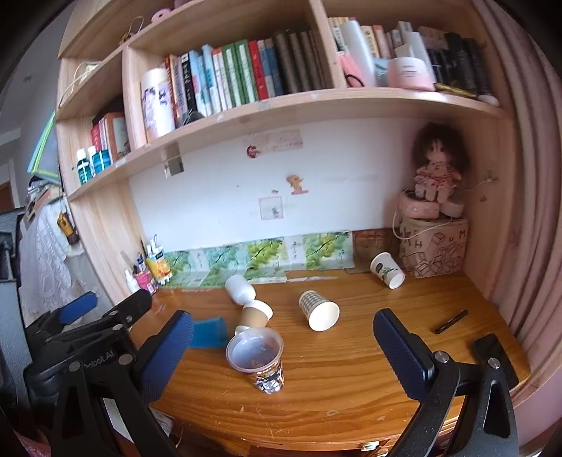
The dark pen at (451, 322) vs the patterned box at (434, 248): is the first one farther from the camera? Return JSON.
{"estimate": false}

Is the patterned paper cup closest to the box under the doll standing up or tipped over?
tipped over on its side

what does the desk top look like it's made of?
varnished wood

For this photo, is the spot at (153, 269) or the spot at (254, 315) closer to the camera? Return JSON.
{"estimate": "spot at (254, 315)"}

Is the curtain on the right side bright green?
No, the curtain on the right is a dusty pink.

